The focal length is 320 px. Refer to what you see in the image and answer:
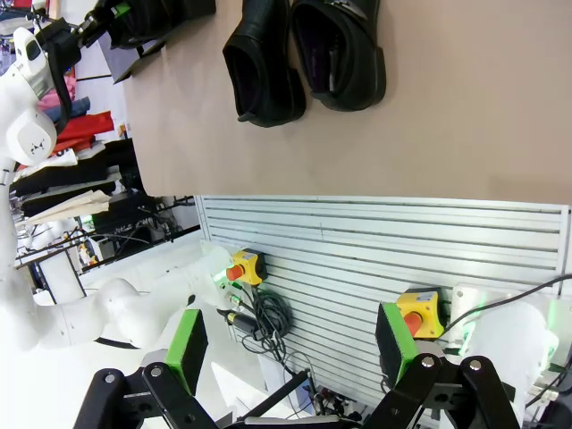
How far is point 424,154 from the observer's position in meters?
0.360

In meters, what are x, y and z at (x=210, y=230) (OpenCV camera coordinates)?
(-0.245, 0.027, 1.044)

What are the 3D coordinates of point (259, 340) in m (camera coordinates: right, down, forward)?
(-0.080, 0.365, 0.959)

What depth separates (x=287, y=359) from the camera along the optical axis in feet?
3.197

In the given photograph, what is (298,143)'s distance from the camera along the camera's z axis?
493 millimetres

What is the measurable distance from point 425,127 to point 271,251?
22.71 inches

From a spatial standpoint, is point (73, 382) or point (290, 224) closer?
point (290, 224)

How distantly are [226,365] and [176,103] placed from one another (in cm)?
86.6

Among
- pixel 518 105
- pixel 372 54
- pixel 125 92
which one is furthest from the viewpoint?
pixel 125 92

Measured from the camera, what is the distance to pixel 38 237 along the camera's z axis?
2.312m

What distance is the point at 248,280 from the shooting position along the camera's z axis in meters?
0.861

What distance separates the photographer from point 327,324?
0.794 m

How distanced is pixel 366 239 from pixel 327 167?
217mm

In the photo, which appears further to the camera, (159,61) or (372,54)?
(159,61)

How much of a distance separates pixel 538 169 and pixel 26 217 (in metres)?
2.276

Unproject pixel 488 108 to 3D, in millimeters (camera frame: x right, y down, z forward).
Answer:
(219, -122, 288)

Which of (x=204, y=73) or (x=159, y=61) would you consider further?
(x=159, y=61)

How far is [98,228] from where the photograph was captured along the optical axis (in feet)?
8.486

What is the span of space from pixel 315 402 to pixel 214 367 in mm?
384

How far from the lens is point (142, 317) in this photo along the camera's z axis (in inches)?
29.86

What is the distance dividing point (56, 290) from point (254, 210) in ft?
2.403

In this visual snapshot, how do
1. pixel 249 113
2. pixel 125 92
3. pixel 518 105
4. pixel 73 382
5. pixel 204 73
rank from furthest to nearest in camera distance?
1. pixel 73 382
2. pixel 125 92
3. pixel 204 73
4. pixel 249 113
5. pixel 518 105

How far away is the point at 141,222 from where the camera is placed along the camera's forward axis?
9.839 ft
